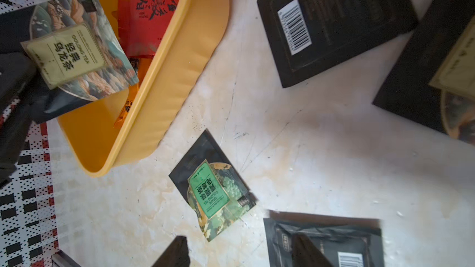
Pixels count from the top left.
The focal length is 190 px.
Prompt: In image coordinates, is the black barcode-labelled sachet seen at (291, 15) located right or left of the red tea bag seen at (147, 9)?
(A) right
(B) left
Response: A

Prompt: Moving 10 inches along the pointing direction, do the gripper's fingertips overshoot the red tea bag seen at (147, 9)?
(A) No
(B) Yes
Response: B

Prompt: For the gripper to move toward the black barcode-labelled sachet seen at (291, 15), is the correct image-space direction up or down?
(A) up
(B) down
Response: A

